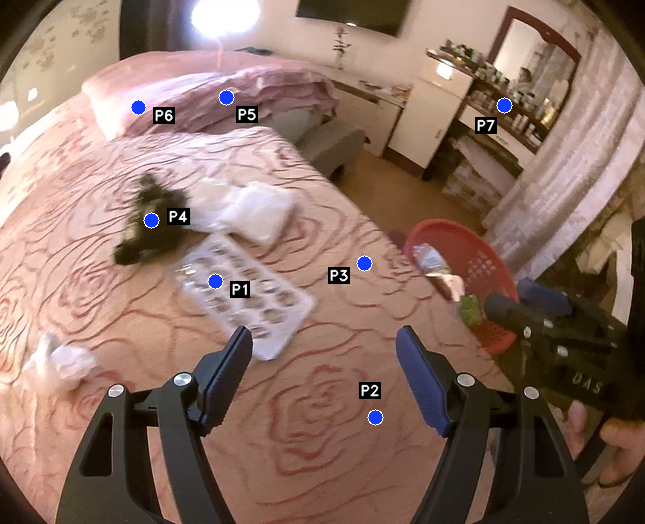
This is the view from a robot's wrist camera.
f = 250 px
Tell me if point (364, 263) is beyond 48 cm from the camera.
no
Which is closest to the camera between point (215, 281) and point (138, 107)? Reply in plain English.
In this photo, of point (215, 281) and point (138, 107), the one closer to the camera is point (215, 281).
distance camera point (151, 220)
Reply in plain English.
In camera coordinates, point (151, 220) has a depth of 12.7 cm.
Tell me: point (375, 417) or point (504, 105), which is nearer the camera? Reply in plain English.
In the comparison between point (375, 417) and point (504, 105), the closer to the camera is point (375, 417).
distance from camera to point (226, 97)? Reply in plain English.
The picture puts point (226, 97) at a depth of 51.4 cm.
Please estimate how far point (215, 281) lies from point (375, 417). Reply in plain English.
Measured point to point, point (215, 281) and point (375, 417) are 13.8 cm apart.
